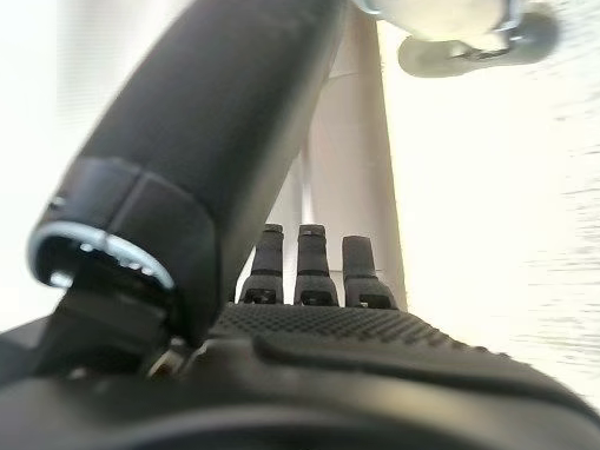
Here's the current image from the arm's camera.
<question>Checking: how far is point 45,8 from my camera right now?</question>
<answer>About 0.33 m</answer>
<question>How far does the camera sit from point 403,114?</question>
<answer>About 0.44 m</answer>
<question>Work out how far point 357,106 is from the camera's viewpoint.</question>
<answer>About 0.42 m</answer>
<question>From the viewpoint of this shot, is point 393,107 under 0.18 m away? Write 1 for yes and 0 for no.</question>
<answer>0</answer>
